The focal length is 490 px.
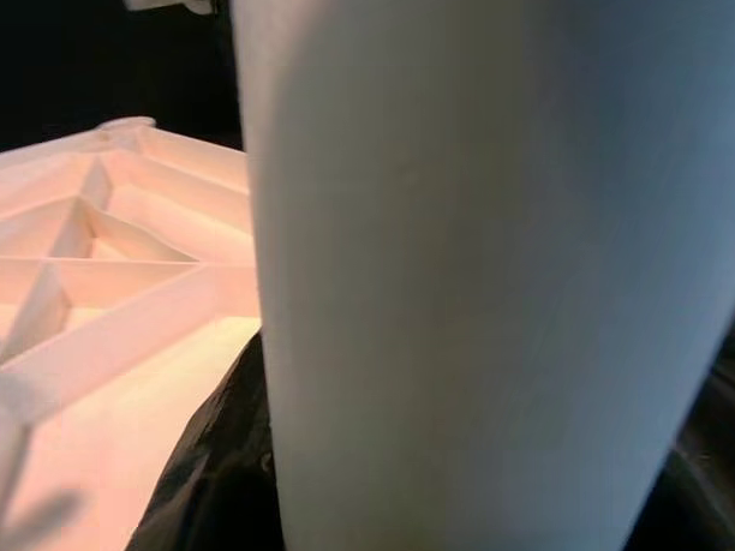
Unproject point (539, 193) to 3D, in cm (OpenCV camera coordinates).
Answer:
(1.6, -0.8, 4.6)

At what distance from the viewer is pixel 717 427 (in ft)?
0.196

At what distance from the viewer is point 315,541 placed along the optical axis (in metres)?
0.060

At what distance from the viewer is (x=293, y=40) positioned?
47 mm

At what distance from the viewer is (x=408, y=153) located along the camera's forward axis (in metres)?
0.046

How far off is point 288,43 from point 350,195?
0.016m

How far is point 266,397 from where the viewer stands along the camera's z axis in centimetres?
6.6

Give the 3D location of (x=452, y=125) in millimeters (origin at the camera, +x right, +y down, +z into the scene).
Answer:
(8, -14, 45)

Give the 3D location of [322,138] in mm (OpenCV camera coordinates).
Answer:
(-5, -14, 49)

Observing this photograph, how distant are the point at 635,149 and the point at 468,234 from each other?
0.057 feet

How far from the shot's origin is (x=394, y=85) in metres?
0.045

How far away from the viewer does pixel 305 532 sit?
0.198 ft

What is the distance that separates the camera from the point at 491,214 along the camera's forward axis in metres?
0.047

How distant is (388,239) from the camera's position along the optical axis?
5.0 centimetres
